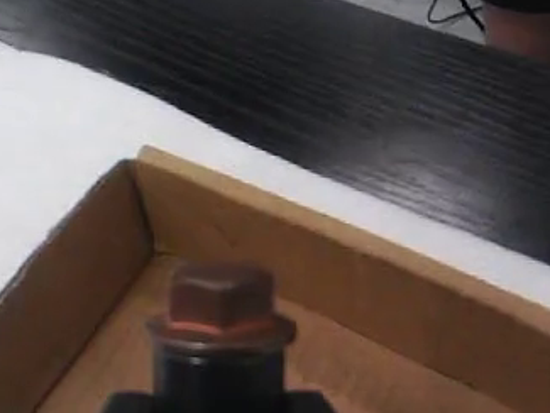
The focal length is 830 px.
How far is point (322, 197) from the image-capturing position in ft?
0.799

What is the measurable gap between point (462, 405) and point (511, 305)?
0.040 metres

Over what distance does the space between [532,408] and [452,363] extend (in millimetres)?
20

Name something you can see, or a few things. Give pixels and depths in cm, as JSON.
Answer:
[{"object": "cardboard box", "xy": [385, 281], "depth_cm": 19.1}]

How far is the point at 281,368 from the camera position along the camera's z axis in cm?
10.7

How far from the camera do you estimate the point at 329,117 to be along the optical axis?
0.265 m

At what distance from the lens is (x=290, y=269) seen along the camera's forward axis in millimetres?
210

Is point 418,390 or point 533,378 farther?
point 418,390

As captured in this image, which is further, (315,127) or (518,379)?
(315,127)

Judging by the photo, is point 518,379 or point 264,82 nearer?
point 518,379

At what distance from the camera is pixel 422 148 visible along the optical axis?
0.835 feet

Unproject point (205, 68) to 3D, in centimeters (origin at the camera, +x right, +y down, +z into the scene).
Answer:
(-2.4, -4.7, 28.3)

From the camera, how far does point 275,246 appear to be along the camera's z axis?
206 mm

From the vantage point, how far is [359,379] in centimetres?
21.2

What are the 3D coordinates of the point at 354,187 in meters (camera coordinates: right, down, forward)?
(0.024, -0.006, 0.249)

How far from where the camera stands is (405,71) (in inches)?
10.73

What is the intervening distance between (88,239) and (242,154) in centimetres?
6.4

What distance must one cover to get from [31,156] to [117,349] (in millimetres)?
80
